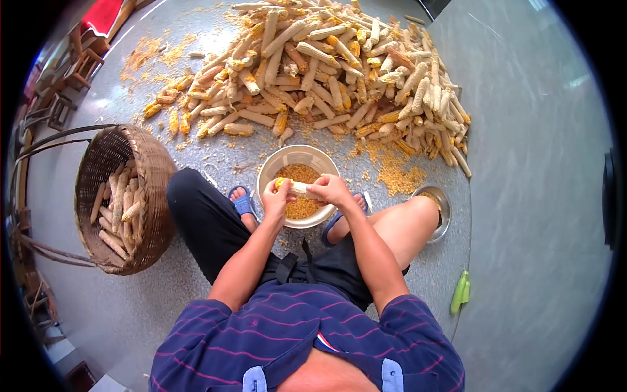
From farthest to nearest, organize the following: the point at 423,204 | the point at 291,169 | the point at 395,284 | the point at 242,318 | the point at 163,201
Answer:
the point at 291,169
the point at 163,201
the point at 423,204
the point at 395,284
the point at 242,318

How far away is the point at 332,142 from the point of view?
2.829 ft

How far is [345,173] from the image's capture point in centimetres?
86.1

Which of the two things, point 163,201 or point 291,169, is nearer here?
point 163,201

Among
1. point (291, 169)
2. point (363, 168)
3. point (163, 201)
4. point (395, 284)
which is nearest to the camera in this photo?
point (395, 284)

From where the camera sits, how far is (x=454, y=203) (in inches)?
37.44

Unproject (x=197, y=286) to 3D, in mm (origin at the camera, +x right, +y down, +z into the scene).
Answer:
(-530, 411, 761)

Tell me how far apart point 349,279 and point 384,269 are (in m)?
0.12

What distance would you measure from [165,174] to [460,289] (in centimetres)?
157.0

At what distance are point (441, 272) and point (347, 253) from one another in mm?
826

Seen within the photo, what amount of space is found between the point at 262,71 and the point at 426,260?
1.18 meters

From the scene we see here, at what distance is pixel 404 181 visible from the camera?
896 mm

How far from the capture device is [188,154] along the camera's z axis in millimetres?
785

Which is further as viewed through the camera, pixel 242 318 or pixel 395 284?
pixel 395 284

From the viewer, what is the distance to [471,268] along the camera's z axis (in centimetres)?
93.2

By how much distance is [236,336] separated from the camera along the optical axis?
20.8cm

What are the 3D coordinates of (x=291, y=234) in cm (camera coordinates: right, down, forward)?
(-8.4, 15.0, 81.3)

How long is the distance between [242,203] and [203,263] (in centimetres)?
35.9

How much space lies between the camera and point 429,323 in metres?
0.22

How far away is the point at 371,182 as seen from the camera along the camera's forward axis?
87.6 centimetres

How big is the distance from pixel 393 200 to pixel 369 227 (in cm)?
52.6

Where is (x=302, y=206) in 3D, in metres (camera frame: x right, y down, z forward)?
(-0.035, 0.033, 0.781)

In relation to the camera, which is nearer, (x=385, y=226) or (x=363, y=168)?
(x=385, y=226)
